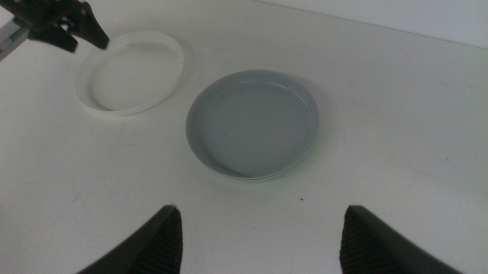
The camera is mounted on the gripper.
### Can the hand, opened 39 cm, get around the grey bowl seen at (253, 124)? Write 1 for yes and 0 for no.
1

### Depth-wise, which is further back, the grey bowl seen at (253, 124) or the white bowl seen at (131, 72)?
The white bowl is the more distant one.

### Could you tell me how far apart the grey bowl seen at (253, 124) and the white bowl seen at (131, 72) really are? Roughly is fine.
The distance is about 25 cm.

